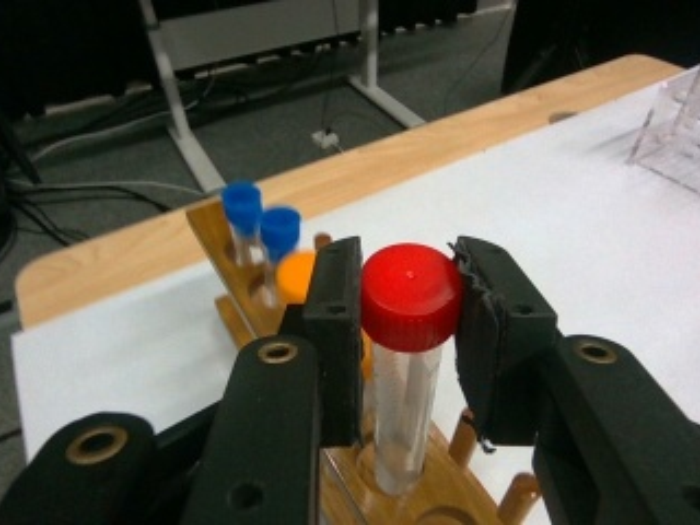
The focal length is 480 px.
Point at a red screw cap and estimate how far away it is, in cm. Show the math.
Pixel: (410, 278)
Edges: (411, 243), (411, 351)
Size in pixels = 351 - 243 = 108 px
Real size ≈ 2.2 cm
Depth = focal length * real size / size in pixels = 480 * 2.2 / 108 = 9.8 cm
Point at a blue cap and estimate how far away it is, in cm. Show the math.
Pixel: (241, 204)
Edges: (241, 182), (241, 232)
Size in pixels = 232 - 182 = 50 px
Real size ≈ 2.1 cm
Depth = focal length * real size / size in pixels = 480 * 2.1 / 50 = 20.2 cm
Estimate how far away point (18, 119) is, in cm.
177.3
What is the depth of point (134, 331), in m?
0.299
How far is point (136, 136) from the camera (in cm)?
170.5
